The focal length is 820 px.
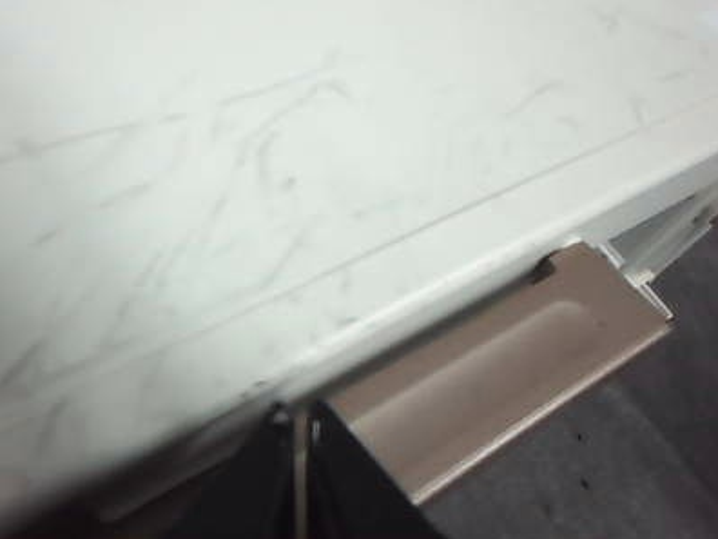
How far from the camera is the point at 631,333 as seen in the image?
175 mm

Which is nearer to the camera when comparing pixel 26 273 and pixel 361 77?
pixel 26 273

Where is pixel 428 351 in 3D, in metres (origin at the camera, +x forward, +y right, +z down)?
(0.158, 0.013, 0.015)

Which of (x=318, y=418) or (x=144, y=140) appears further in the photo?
(x=144, y=140)

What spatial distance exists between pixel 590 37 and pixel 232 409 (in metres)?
0.136

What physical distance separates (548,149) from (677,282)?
0.327 m

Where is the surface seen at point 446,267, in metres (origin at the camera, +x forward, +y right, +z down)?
(0.154, 0.016, 0.000)

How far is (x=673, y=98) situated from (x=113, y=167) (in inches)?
5.37

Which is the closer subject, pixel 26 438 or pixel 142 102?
pixel 26 438

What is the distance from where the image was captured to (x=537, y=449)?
1.266 ft

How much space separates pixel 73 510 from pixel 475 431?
2.76 inches

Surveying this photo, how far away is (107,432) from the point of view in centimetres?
11.8

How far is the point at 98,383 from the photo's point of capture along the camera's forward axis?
121mm

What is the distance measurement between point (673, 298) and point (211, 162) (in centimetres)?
37.7

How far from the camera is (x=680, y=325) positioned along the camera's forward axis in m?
0.457

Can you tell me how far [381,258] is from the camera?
15.0 centimetres

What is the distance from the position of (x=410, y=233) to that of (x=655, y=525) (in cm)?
28.4

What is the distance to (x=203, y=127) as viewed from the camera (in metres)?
0.154

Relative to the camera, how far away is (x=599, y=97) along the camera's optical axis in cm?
19.6

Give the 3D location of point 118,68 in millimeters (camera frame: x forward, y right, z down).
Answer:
(154, -46, -39)

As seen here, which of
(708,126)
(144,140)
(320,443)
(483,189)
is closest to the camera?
(320,443)

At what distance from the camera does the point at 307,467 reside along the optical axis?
10.3cm

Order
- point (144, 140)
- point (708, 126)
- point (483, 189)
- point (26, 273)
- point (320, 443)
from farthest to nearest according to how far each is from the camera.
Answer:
1. point (708, 126)
2. point (483, 189)
3. point (144, 140)
4. point (26, 273)
5. point (320, 443)
